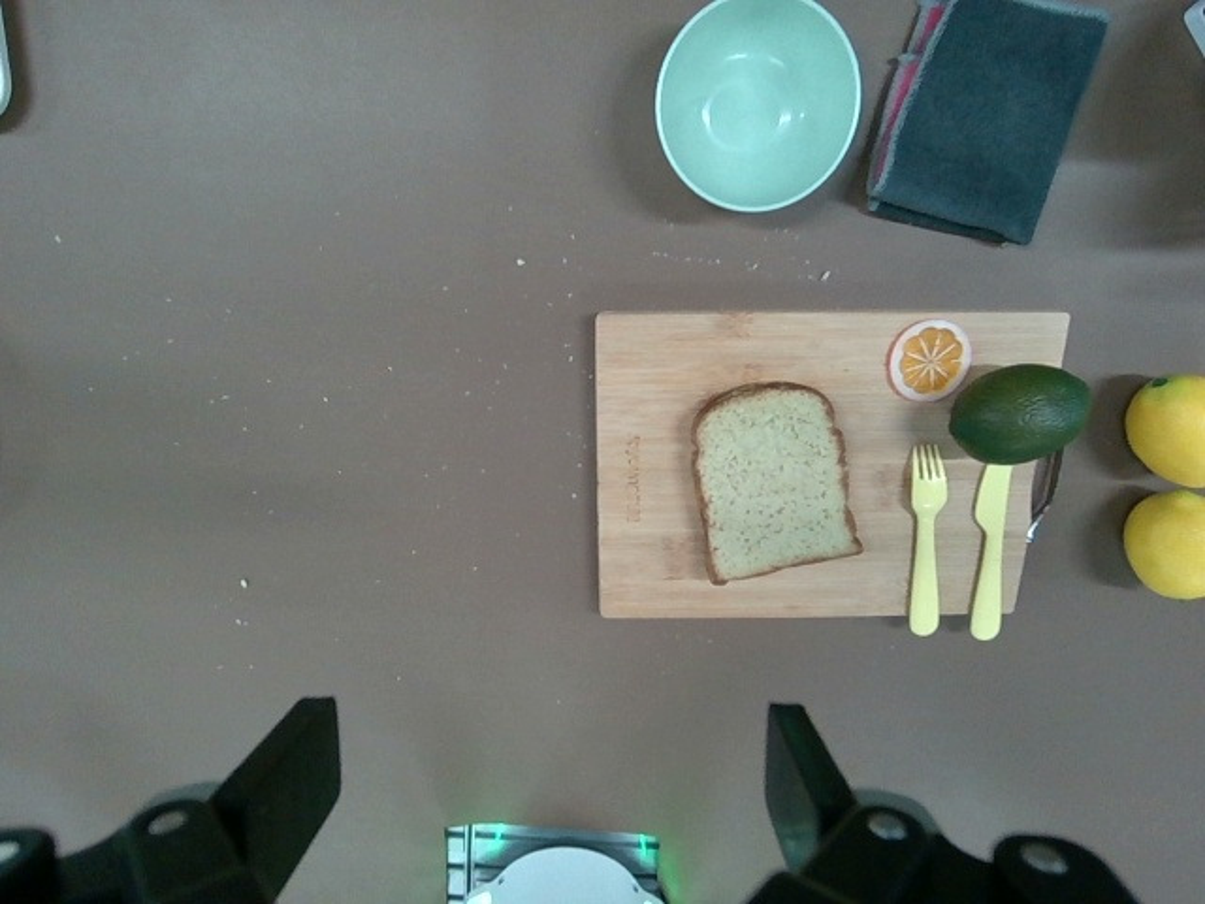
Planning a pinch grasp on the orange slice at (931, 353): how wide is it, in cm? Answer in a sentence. In reality, the orange slice at (931, 353) is 5.6 cm wide.
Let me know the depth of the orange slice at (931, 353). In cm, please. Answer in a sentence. From the lens, the orange slice at (931, 353) is about 50.3 cm away.
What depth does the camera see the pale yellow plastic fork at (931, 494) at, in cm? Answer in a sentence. The pale yellow plastic fork at (931, 494) has a depth from the camera of 52.9 cm.
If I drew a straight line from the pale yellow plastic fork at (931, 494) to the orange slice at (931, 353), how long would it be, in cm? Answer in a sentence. The orange slice at (931, 353) lies at a distance from the pale yellow plastic fork at (931, 494) of about 10.3 cm.
